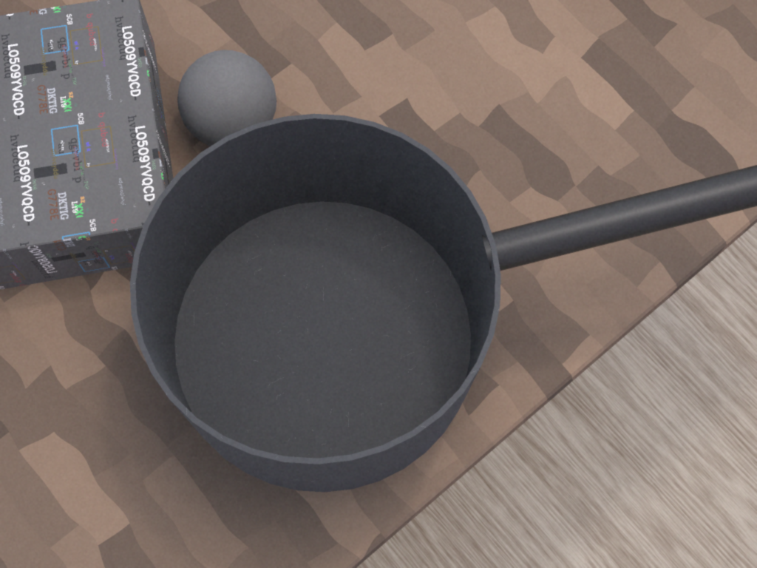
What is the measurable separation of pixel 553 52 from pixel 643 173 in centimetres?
10.9

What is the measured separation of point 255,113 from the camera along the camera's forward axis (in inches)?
27.44

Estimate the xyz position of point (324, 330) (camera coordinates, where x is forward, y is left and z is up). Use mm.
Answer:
(697, 34, -29)

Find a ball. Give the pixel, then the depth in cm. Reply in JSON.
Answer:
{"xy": [225, 95], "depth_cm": 68.6}

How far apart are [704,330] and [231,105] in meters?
0.999

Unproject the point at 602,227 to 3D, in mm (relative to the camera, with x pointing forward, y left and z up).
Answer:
(592, -121, 31)

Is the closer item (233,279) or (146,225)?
(146,225)

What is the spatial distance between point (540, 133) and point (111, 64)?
0.946 ft

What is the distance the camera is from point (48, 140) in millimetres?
676

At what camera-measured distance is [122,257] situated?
2.281ft

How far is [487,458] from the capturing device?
1.446 metres

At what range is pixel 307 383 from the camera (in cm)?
68.5

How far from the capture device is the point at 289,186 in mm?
699

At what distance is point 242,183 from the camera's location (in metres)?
0.670

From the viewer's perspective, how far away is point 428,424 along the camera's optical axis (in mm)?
565

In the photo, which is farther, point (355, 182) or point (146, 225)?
point (355, 182)

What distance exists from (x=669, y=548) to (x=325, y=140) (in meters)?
0.964

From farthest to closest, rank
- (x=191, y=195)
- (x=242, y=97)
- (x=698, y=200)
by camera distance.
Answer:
(x=242, y=97) > (x=191, y=195) > (x=698, y=200)
